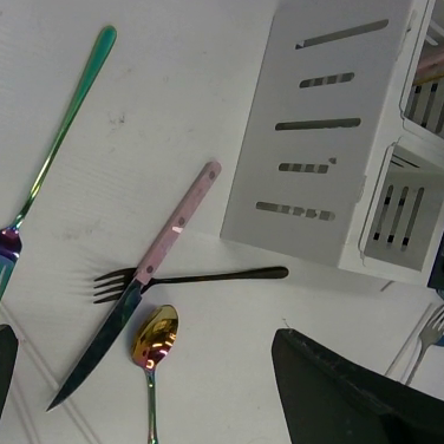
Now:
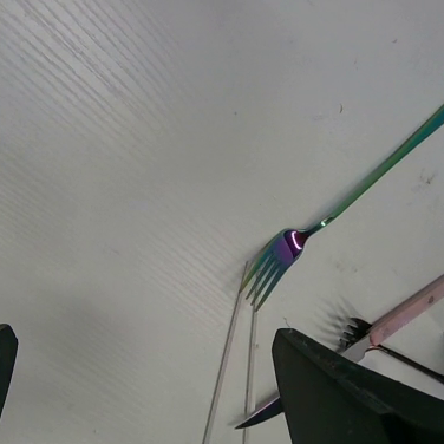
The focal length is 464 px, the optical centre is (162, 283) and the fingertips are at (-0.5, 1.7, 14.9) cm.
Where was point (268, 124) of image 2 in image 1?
out of view
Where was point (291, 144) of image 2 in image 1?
out of view
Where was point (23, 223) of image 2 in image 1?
out of view
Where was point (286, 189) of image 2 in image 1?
out of view
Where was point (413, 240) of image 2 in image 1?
[137, 177]
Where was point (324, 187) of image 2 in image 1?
[9, 178]
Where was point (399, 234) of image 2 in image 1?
[118, 179]
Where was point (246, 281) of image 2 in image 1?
out of view
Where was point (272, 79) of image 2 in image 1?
out of view
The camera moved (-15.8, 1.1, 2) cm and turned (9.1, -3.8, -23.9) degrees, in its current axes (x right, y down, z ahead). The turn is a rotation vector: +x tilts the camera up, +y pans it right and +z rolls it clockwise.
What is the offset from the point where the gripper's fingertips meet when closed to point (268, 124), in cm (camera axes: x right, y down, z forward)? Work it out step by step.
Same point in image 1: out of view, so can't triangulate
Estimated depth ~ 26.9 cm
Right of the camera = (x - centre x) * depth / focal length = (268 - 162) * 26.9 / 464 = 6.1 cm
Down from the camera = (y - centre y) * depth / focal length = (124 - 283) * 26.9 / 464 = -9.2 cm
Offset = (right, down, depth) - fingertips = (6.1, -9.2, 26.9) - (-0.5, 1.7, 14.9) = (6.6, -10.9, 12.0) cm
If I closed now, would that point be between the fingertips? no
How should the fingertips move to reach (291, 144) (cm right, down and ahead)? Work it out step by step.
Same point in image 1: out of view, so can't triangulate
Estimated depth ~ 27.8 cm
Right of the camera = (x - centre x) * depth / focal length = (291 - 162) * 27.8 / 464 = 7.7 cm
Down from the camera = (y - centre y) * depth / focal length = (144 - 283) * 27.8 / 464 = -8.3 cm
Offset = (right, down, depth) - fingertips = (7.7, -8.3, 27.8) - (-0.5, 1.7, 14.9) = (8.2, -10.0, 12.9) cm
If I closed now, would that point be between the fingertips? no
